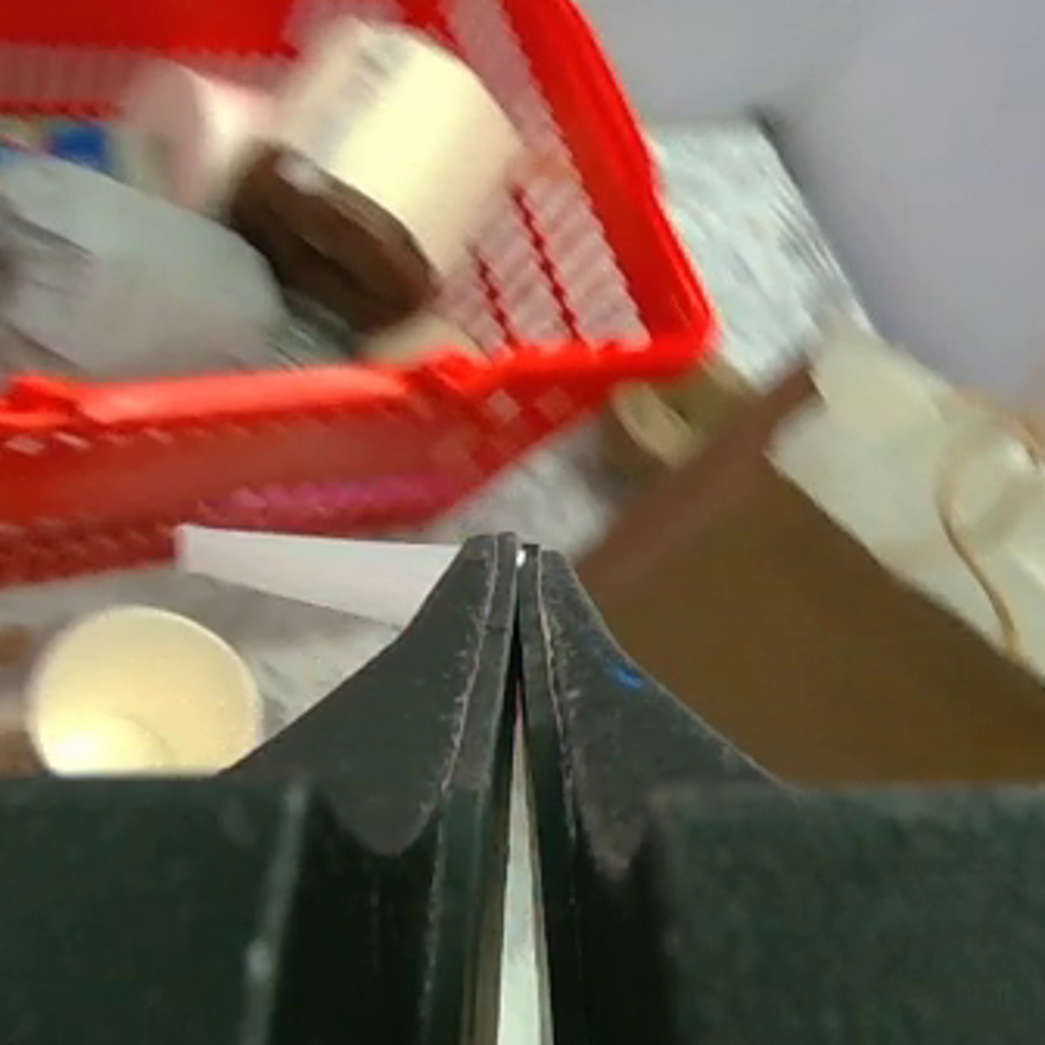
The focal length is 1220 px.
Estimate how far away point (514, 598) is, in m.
0.119
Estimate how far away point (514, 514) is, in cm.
76.1
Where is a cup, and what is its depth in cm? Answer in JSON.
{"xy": [135, 695], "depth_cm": 50.4}
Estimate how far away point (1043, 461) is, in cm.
57.0
